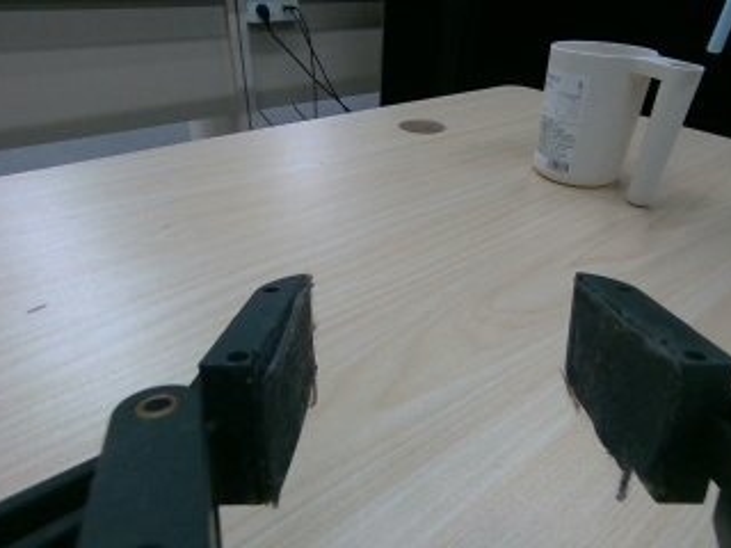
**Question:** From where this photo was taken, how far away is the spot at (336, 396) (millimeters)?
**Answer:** Roughly 200 mm.

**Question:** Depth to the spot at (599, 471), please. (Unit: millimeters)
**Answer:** I'd say 169 mm.

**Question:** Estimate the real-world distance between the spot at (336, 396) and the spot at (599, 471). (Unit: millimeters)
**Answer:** About 101 mm.

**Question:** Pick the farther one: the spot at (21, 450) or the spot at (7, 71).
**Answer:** It would be the spot at (7, 71).

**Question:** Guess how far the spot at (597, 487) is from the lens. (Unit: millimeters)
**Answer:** Looks like 164 mm.

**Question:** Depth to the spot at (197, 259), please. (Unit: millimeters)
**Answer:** I'd estimate 286 mm.

